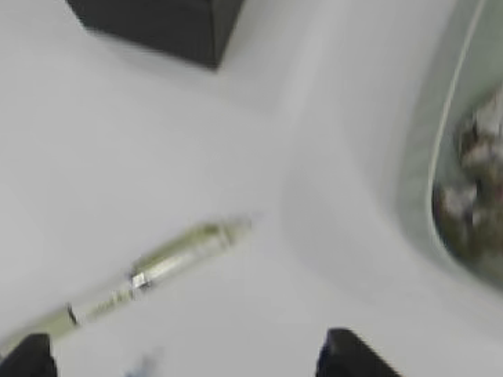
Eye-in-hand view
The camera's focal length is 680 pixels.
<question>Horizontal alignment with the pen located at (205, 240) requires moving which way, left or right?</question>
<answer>right</answer>
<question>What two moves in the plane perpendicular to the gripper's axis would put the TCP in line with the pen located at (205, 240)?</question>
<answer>right by 1.4cm; down by 7.3cm</answer>
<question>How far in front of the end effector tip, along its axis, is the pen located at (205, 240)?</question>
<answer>18.5cm</answer>
